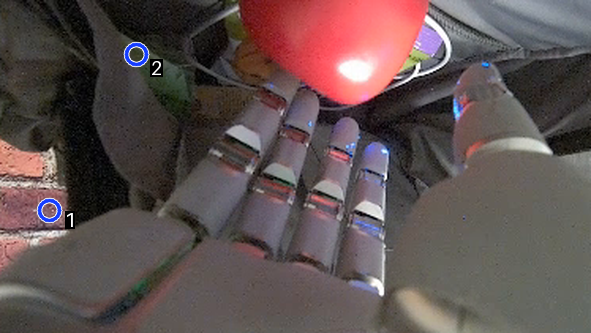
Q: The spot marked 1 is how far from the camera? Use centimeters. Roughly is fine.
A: about 58 cm
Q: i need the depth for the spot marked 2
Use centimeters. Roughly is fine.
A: about 24 cm
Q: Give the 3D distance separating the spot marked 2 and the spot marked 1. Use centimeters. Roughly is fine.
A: about 46 cm
